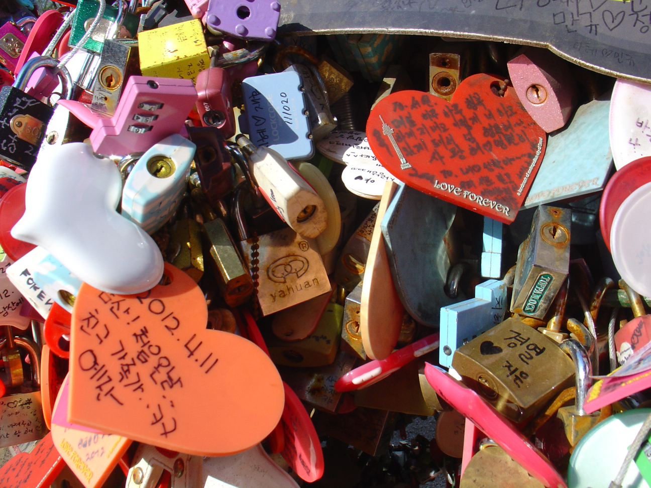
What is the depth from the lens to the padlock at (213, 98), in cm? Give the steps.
Edges: (215, 66), (225, 138)
Physical size across the view ~ 4.0 cm
Apparent size = sqrt((225 - 215)**2 + (138 - 66)**2) = 73 px
Focal length ~ 620 px
Distance = focal length * physical size / apparent size = 620 * 4.0 / 73 = 34.0 cm
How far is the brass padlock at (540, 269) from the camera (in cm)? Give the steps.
Edges: (551, 205), (535, 317)
Physical size across the view ~ 5.6 cm
Apparent size = sqrt((551 - 535)**2 + (317 - 205)**2) = 113 px
Distance = focal length * physical size / apparent size = 620 * 5.6 / 113 = 30.7 cm
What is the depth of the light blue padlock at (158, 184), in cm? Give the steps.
Edges: (185, 137), (133, 222)
Physical size across the view ~ 4.6 cm
Apparent size = sqrt((185 - 133)**2 + (222 - 137)**2) = 100 px
Distance = focal length * physical size / apparent size = 620 * 4.6 / 100 = 28.5 cm
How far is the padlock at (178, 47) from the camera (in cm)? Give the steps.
Edges: (138, 53), (209, 54)
Physical size across the view ~ 4.1 cm
Apparent size = sqrt((209 - 138)**2 + (54 - 53)**2) = 71 px
Distance = focal length * physical size / apparent size = 620 * 4.1 / 71 = 35.8 cm
